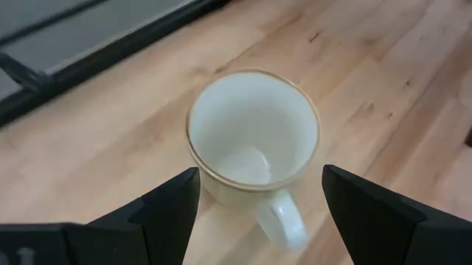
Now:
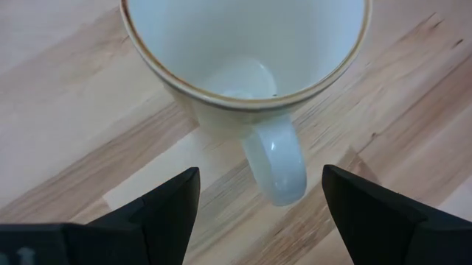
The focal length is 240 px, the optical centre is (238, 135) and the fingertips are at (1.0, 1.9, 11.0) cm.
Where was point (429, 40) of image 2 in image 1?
[369, 116]
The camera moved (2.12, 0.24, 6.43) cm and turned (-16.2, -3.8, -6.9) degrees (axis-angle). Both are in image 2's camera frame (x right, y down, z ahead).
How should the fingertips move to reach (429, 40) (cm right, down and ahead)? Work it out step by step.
Match in image 1: (369, 116)
Lens distortion: small
With the camera's turn undone = (369, 116) rotated by (16.2, 3.8, 6.9) degrees = (405, 61)
Shift in x = 405 - 429 = -24 px
Pixels from centre = 405 - 238 = 167 px
Depth = (focal length * move right - pixels from centre * move ahead) / shift = (240 * 2.12 - 167 * 6.43) / (-24) = (508.8 - 1073.81) / (-24) = -565.01 / (-24) = 23.5 cm
Right of the camera ~ 19.0 cm
Down from the camera ~ -9.3 cm
Offset = (right, down, depth) - fingertips = (19.0, -9.3, 23.5) - (1.0, 1.9, 11.0) = (18.0, -11.2, 12.5) cm
Would closing now pinch that exact spot? no
